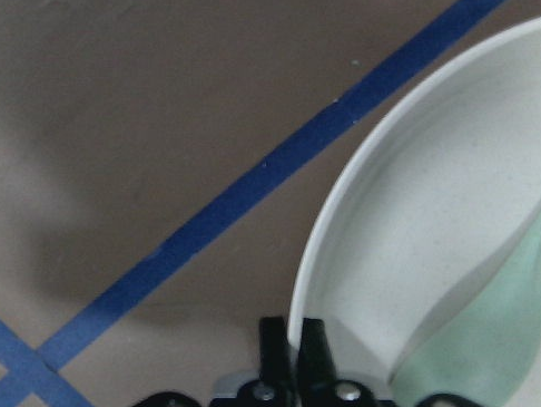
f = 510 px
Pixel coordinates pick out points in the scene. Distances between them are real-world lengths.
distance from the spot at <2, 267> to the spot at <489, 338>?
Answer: ~0.161 m
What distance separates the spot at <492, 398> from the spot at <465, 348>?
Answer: ~0.024 m
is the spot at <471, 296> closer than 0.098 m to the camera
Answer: no
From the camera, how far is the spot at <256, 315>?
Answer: ~0.170 m
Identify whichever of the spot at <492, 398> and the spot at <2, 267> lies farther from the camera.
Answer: the spot at <492, 398>
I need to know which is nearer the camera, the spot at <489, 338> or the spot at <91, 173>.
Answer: the spot at <91, 173>
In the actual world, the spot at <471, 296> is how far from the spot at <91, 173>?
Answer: ~0.130 m
